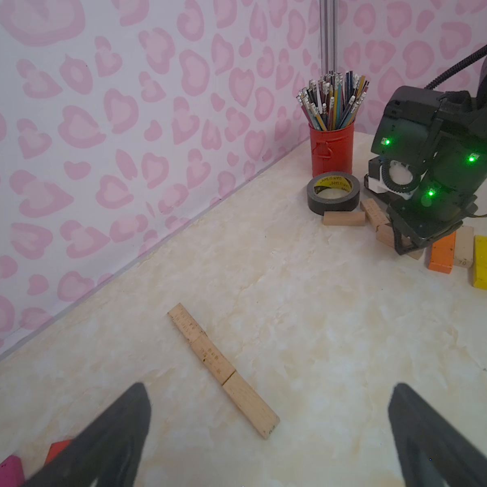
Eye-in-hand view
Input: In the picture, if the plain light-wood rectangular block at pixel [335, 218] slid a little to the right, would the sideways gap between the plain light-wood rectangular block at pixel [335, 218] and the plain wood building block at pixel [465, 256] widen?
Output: No
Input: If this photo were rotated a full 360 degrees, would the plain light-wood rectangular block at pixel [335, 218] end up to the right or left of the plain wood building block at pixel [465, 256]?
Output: Left
